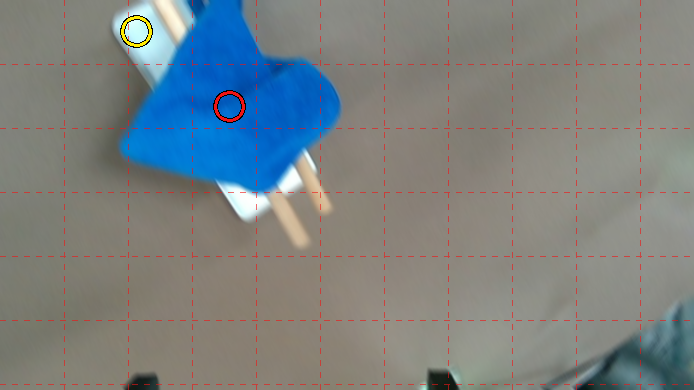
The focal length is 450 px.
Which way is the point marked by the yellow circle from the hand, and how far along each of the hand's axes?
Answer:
The point marked by the yellow circle is 16.7cm to the left, 20.6cm up and 27.9cm forward.
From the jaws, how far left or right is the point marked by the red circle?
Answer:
Maybe 6.2cm to the left.
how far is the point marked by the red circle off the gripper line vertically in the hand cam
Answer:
You need 12.4cm up.
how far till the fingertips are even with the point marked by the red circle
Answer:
Approx. 18.8cm.
